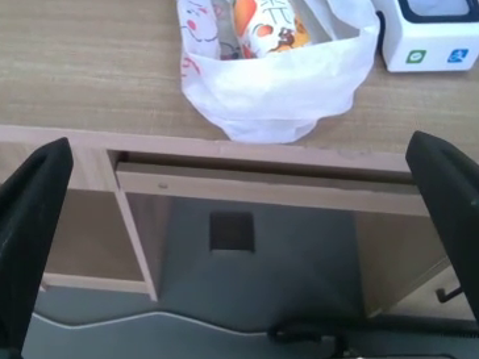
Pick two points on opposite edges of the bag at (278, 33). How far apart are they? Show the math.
Real span ≈ 17.3 cm
Opposite edges: (182, 33), (377, 33)
Span in pixels = 377 - 182 = 195 px
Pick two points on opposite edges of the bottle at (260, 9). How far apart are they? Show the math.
Real span ≈ 5.9 cm
Opposite edges: (233, 19), (290, 0)
Span in pixels = sqrt((290 - 233)^2 + (19 - 0)^2) = 60 px
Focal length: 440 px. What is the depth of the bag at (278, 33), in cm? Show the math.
Depth = focal length * real span / span in pixels = 440 * 17.3 / 195 = 39.0 cm
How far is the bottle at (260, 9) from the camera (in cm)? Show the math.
Depth = focal length * real span / span in pixels = 440 * 5.9 / 60 = 43.3 cm
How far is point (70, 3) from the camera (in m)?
0.534
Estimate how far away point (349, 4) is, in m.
0.480
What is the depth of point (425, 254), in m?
0.751
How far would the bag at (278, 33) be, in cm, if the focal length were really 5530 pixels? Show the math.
Depth = focal length * real span / span in pixels = 5530 * 17.3 / 195 = 490.6 cm
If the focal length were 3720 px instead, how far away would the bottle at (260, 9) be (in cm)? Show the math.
Depth = focal length * real span / span in pixels = 3720 * 5.9 / 60 = 365.8 cm
